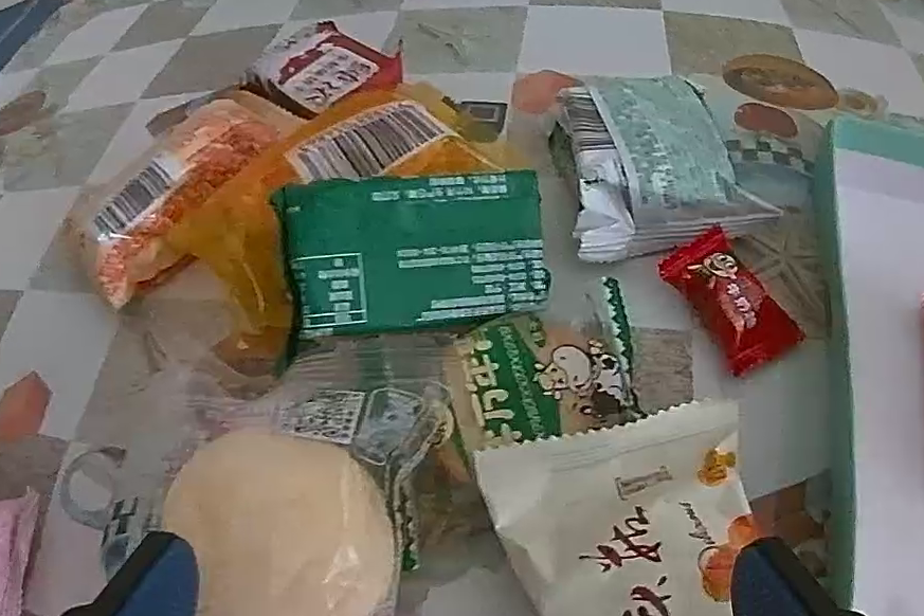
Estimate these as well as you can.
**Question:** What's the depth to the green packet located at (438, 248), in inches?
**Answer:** 6.8 inches

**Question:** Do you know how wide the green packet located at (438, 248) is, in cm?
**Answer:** 4.1 centimetres

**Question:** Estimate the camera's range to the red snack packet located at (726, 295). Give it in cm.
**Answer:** 17.5 centimetres

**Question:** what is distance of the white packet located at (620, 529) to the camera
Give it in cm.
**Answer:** 13.7 centimetres

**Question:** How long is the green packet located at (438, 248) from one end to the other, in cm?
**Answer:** 7.0 centimetres

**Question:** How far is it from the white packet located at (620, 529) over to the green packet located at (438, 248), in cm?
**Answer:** 8.6 centimetres

